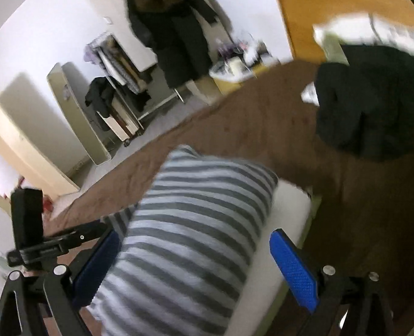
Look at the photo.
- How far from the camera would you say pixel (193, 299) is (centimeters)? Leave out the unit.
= 11.1
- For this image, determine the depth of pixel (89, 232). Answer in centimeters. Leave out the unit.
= 19.5
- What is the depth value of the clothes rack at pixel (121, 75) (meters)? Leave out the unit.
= 1.521
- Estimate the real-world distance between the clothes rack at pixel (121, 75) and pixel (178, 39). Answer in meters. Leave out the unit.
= 0.711
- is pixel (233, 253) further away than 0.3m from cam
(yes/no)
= No.
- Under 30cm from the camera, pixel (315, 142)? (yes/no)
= No.
